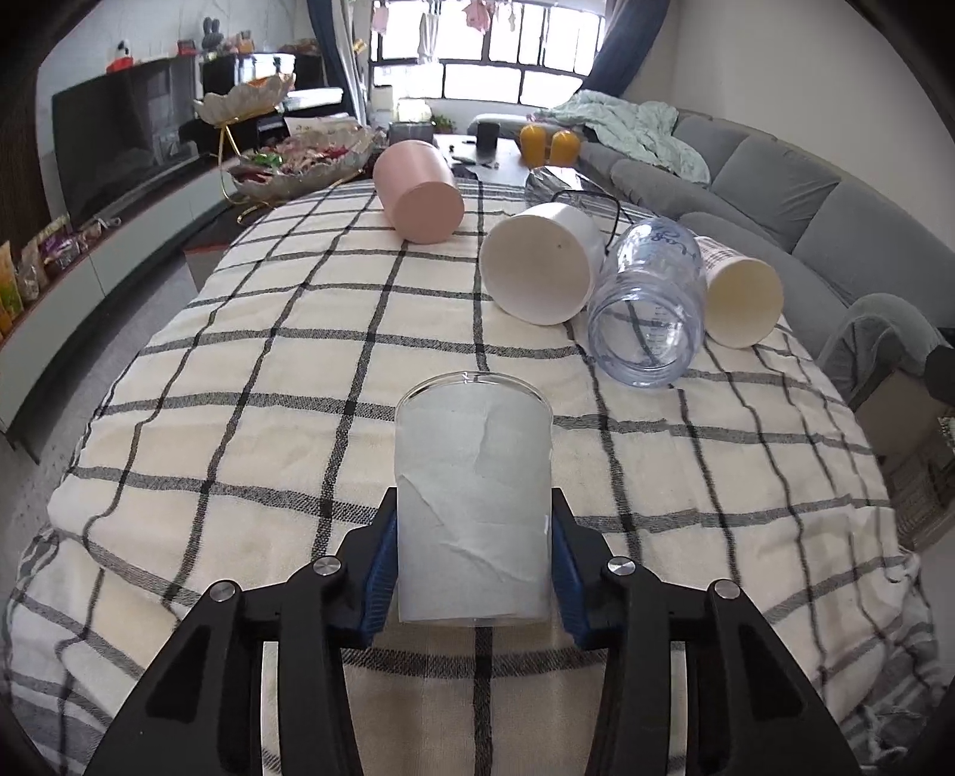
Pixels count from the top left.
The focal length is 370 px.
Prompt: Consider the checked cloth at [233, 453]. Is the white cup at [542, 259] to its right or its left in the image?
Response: right

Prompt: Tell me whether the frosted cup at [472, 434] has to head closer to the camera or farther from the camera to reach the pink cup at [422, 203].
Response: farther

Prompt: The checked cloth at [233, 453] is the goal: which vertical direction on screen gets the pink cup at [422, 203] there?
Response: down

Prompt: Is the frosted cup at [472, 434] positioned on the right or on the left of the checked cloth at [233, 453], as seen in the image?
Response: right

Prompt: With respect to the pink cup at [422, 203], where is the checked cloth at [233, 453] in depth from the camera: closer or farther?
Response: closer

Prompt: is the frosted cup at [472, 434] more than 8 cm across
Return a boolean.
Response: False

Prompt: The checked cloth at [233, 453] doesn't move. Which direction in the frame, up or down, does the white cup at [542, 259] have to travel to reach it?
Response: down

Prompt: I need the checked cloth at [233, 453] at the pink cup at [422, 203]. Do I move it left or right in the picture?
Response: right

